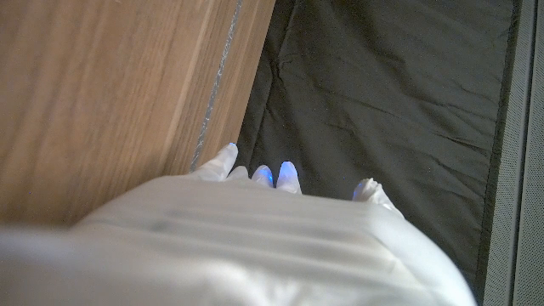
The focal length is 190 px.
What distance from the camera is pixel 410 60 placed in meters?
0.617

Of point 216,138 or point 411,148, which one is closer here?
point 216,138

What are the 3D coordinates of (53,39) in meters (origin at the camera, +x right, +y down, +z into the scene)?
(-0.100, -0.050, 0.085)

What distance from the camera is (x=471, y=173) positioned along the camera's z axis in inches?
23.41

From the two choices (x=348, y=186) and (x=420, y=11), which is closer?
(x=348, y=186)

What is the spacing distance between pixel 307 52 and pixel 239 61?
30.6 cm

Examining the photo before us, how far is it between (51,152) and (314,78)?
1.911 ft

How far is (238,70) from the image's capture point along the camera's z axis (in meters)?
0.378

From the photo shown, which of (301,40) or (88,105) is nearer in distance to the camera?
(88,105)

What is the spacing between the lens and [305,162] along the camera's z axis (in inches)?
21.56

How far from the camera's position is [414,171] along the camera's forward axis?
57.7cm

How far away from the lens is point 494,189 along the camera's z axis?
59.5 cm

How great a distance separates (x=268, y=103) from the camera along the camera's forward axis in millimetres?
555

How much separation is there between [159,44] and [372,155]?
575 mm

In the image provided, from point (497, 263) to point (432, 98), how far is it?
1.647 feet

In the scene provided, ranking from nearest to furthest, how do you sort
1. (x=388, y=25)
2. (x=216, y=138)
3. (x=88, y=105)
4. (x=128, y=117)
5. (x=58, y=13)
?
(x=58, y=13) → (x=88, y=105) → (x=128, y=117) → (x=216, y=138) → (x=388, y=25)

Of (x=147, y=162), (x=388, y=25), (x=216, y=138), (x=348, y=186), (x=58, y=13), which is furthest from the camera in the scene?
(x=388, y=25)

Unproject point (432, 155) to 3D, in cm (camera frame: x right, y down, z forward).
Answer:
(49.0, -1.0, 58.8)

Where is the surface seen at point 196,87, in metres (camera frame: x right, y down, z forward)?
(-0.094, -0.080, 0.226)

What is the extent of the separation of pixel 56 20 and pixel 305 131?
1.671 feet

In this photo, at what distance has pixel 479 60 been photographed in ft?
2.103

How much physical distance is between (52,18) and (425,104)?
788mm

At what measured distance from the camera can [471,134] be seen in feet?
1.997
